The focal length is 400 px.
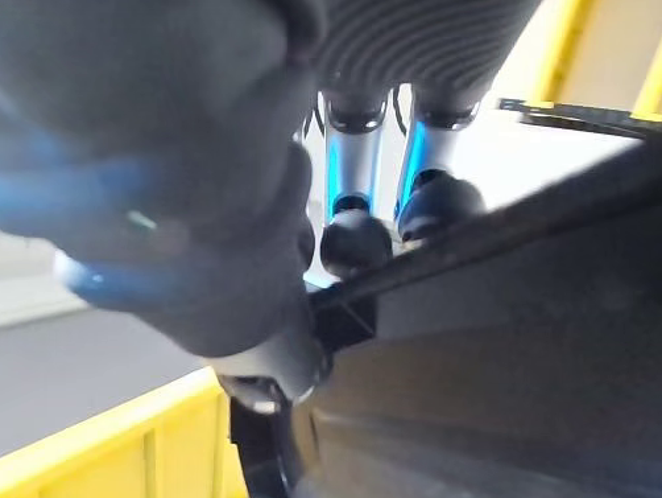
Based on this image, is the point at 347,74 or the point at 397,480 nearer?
the point at 347,74

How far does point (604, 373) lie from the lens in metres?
0.061

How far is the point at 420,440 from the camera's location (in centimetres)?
9.8

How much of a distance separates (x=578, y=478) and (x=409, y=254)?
0.157 feet

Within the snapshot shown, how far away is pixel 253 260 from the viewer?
0.197ft

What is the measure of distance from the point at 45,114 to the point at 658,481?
0.289 feet

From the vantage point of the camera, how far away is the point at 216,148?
0.048m

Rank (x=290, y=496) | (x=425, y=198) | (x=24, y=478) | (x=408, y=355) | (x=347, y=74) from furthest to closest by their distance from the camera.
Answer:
(x=24, y=478), (x=290, y=496), (x=425, y=198), (x=408, y=355), (x=347, y=74)

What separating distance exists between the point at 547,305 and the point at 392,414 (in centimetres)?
5.7

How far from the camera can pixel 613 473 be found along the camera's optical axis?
5.9 cm

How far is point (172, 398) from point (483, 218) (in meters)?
0.718

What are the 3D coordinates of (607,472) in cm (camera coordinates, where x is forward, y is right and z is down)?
(6.0, 4.3, 3.5)

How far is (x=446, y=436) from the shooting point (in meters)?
0.091

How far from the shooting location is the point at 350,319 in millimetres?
95

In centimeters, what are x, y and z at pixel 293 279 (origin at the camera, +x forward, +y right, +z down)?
(7.1, -0.7, 0.6)

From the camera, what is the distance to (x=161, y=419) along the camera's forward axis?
614 mm

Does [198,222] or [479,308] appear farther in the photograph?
[479,308]

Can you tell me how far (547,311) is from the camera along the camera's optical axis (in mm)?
66

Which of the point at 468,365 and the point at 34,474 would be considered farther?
the point at 34,474

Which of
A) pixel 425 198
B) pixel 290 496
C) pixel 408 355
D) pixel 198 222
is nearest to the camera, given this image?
pixel 198 222

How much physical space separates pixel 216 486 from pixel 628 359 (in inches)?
33.76

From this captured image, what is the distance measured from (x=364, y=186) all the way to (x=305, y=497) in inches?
5.89

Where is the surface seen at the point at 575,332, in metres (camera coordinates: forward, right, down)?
(0.064, 0.039, 0.014)
